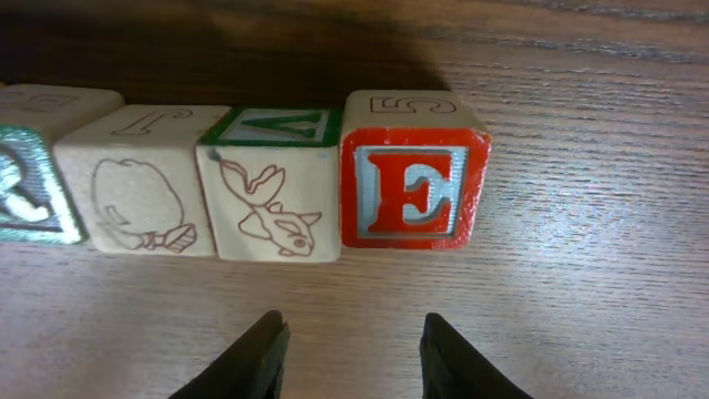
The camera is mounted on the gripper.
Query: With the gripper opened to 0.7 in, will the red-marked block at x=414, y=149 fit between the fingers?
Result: No
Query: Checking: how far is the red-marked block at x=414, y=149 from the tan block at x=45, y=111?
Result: 3.3 in
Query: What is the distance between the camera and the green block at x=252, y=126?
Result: 3.3 in
